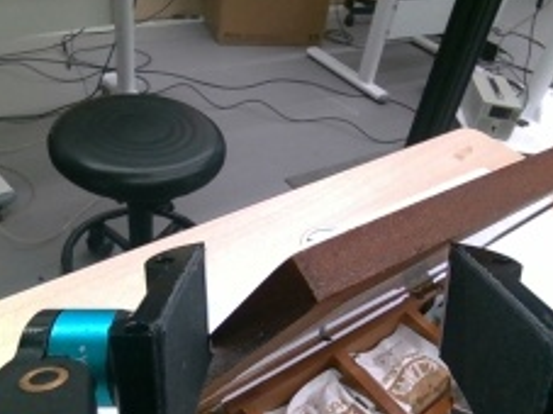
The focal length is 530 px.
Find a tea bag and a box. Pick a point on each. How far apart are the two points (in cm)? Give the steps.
Tea bag: at (403, 364), depth ≈ 30.3 cm
Box: at (252, 15), depth ≈ 225.8 cm
Offset across the image ≈ 119.7 cm
Depth offset = 225.8 − 30.3 = 195.5 cm
Distance = √(offset across the image² + depth offset²) = √(119.7² + 195.5²) = 229.2 cm
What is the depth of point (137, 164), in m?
0.878
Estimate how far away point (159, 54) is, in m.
2.143
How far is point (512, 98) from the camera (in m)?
1.840
